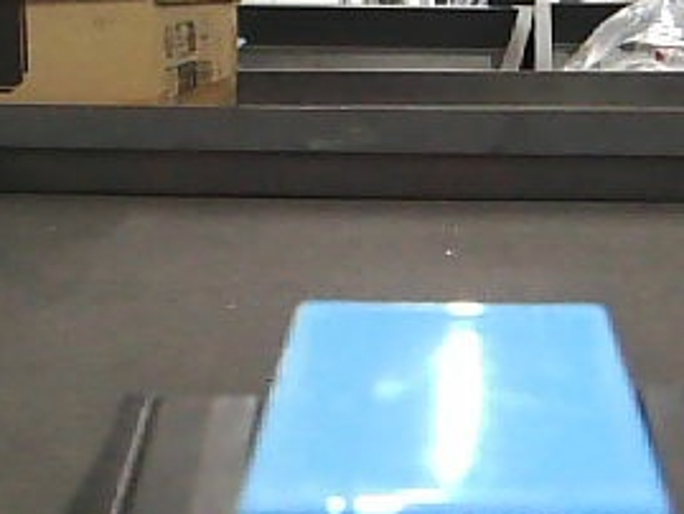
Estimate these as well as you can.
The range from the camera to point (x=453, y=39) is one hundred seventy-eight centimetres.
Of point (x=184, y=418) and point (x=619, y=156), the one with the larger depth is point (x=619, y=156).
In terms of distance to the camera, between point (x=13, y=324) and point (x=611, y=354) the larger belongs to point (x=13, y=324).
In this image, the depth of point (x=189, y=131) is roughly one hundred centimetres.
